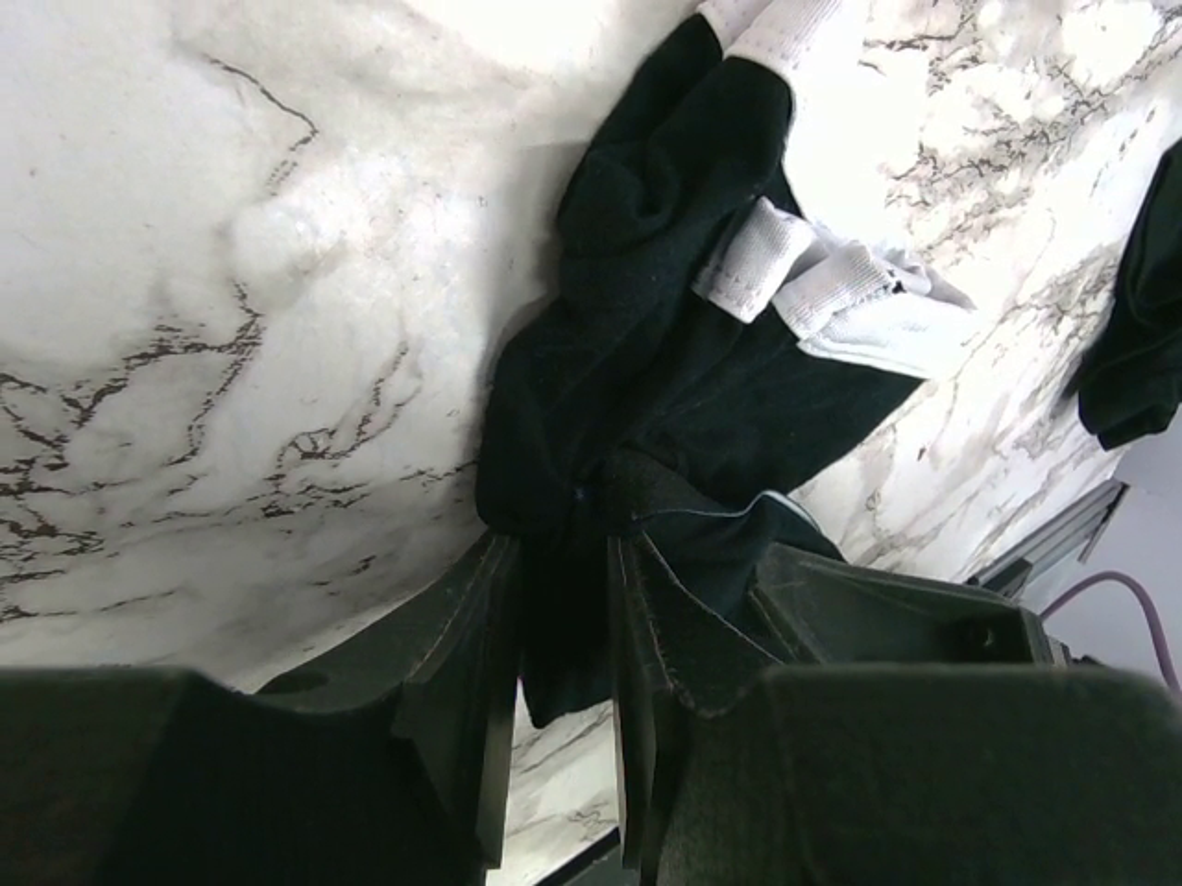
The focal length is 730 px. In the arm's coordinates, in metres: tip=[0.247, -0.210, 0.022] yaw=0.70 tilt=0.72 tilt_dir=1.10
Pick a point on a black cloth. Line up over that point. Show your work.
Black cloth: at (1131, 377)
Where the gripper would land: (564, 543)
Gap right in the image: about 0.354 m
Gap up in the image: about -0.080 m (measured in the arm's xy plane; from this camera angle, the point appears above the landing spot)
Image right, in the arm's axes = (cos(yaw), sin(yaw)) = (cos(0.70), sin(0.70)) = (0.765, 0.644)
Image up, in the arm's axes = (-sin(yaw), cos(yaw)) = (-0.644, 0.765)
Move = gap right * image right + gap up * image up = 0.354 * (0.765, 0.644) + (-0.080) * (-0.644, 0.765) = (0.322, 0.167) m
Goal = tip + move = (0.247, -0.210) + (0.322, 0.167) = (0.569, -0.043) m
Distance to move = sqrt(0.322^2 + 0.167^2) = 0.363 m
Lined up already (within 0.02 m)? 0.363 >= 0.02, so no
